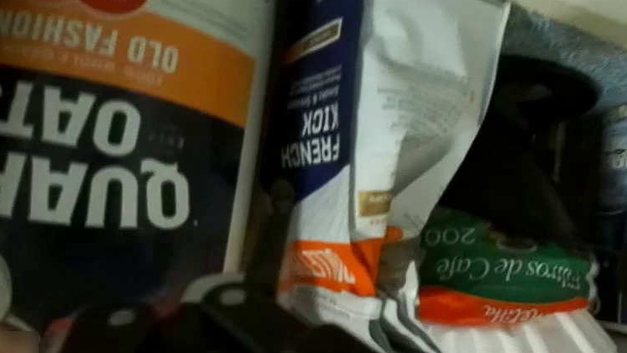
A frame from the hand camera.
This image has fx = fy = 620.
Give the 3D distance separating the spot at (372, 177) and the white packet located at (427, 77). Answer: About 46 mm, straight-line.
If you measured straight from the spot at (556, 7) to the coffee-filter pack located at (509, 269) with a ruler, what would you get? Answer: I get 124 mm.
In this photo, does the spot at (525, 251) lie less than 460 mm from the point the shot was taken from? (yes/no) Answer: yes
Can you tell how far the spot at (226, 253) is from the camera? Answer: 231 mm or so.
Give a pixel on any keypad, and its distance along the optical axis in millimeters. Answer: No keypad in view, so I can't say.
